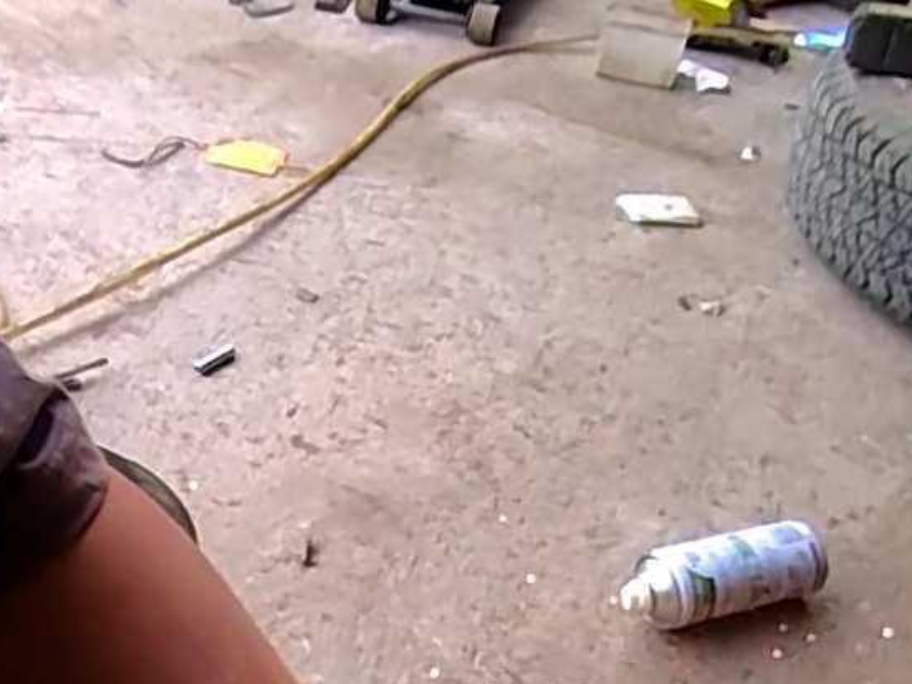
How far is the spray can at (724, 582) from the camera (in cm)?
88.7
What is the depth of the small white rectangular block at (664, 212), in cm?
145.7
